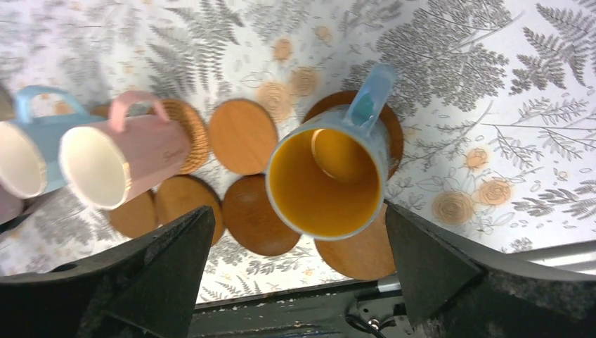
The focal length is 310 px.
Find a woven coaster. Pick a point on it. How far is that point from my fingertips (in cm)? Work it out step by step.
Where the fingertips would meet: at (299, 210), depth: about 14.9 cm
Woven coaster: at (183, 113), depth: about 37.0 cm
Forward = object depth - fingertip depth = 37.0 - 14.9 = 22.1 cm
Right of the fingertips: about -14.3 cm
Down from the fingertips: about -9.1 cm
Straight-line distance = sqrt(forward^2 + right^2 + down^2) = sqrt(22.1^2 + (-14.3)^2 + (-9.1)^2) = 27.9 cm
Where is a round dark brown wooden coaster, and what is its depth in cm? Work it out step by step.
Pixel: (255, 225)
Edges: (234, 183), (277, 255)
Apparent span = sqrt((277 - 234)^2 + (255 - 183)^2) = 84 px
Actual span: about 10.7 cm
Depth = focal length * actual span / apparent span = 310 * 10.7 / 84 = 39.5 cm
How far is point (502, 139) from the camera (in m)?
0.280
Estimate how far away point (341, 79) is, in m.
0.307
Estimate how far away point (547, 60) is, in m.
0.252
